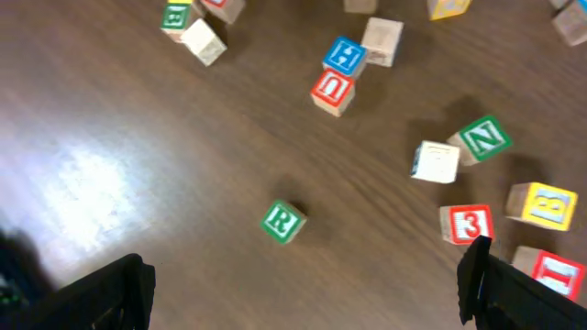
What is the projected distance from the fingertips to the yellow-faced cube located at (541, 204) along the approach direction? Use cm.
about 12.1 cm
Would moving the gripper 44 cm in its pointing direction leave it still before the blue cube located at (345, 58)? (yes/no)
no
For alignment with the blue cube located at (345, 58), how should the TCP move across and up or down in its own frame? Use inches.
right by 1.9 in; up by 1.8 in
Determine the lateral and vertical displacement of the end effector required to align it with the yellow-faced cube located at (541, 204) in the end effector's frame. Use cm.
right by 19.1 cm; down by 5.1 cm
